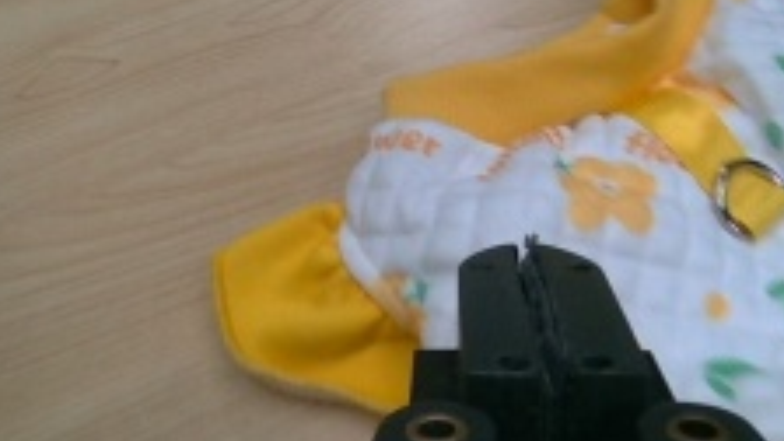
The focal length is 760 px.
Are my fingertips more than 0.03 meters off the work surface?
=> Yes.
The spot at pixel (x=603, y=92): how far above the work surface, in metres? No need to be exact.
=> Roughly 0.02 meters.
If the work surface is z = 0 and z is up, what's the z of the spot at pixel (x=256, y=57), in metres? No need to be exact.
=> Roughly 0.00 meters.
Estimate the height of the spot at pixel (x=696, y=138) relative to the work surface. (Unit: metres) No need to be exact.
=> Roughly 0.02 meters.
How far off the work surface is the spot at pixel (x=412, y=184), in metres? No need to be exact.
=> Roughly 0.02 meters.
